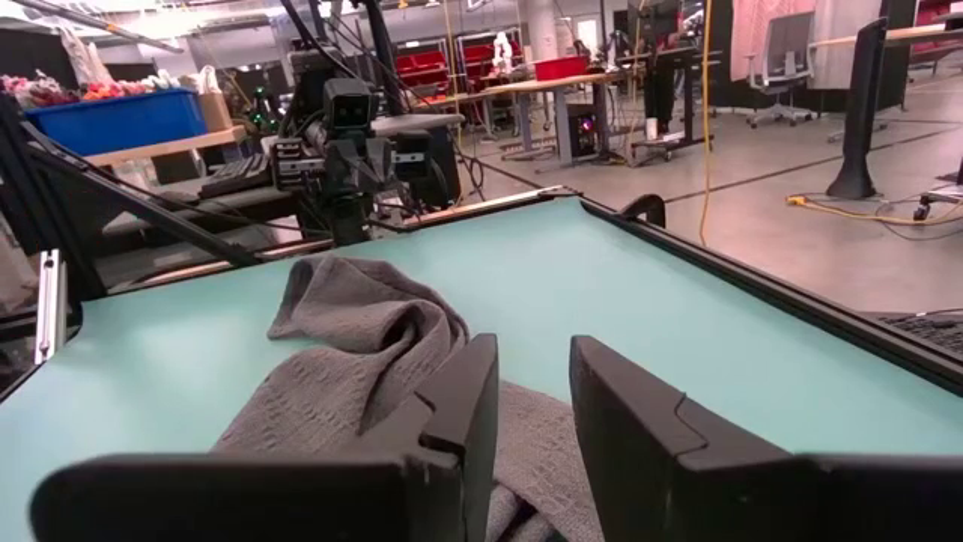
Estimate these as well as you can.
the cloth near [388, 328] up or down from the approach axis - Down.
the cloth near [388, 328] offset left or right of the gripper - Left by 9.8 cm.
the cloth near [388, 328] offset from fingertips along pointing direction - 31.8 cm.
